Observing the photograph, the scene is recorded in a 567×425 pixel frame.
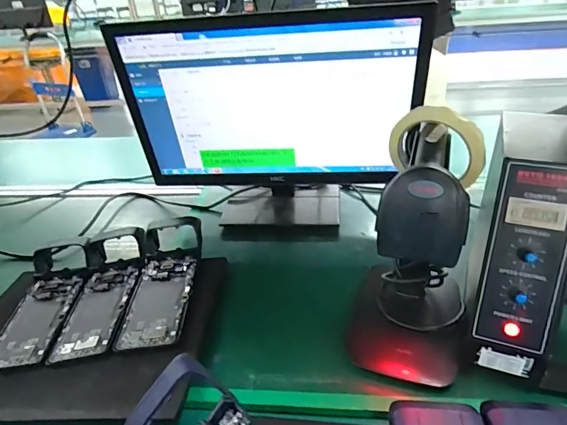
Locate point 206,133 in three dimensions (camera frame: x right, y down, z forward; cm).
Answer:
(-12.6, -12.8, 65.0)

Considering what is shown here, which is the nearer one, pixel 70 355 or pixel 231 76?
pixel 70 355

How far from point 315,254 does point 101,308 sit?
0.326m

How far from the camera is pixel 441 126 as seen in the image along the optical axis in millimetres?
402

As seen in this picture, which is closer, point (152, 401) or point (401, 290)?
point (152, 401)

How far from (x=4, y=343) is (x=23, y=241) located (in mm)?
399

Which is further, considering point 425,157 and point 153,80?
point 153,80

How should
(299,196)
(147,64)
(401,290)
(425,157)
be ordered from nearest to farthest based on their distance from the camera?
1. (425,157)
2. (401,290)
3. (147,64)
4. (299,196)

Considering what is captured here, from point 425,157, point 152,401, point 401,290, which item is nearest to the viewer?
point 152,401

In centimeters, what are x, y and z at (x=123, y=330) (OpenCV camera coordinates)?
(-19.7, 14.4, 49.1)

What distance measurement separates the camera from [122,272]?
1.929 feet

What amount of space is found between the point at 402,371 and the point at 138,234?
42.5 centimetres

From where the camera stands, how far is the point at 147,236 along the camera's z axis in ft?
2.048

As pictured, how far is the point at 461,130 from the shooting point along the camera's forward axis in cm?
39.7

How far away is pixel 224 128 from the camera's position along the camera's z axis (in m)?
0.654

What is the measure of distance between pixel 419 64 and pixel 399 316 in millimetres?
331

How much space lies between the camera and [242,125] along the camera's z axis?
2.182 ft

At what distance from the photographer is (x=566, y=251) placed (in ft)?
1.199

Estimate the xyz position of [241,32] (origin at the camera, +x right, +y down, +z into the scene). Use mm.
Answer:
(-57, -242, 539)

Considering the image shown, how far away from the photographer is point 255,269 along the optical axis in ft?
2.014

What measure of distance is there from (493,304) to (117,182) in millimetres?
852

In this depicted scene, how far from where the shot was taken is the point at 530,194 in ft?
1.211

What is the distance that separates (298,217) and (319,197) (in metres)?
0.064
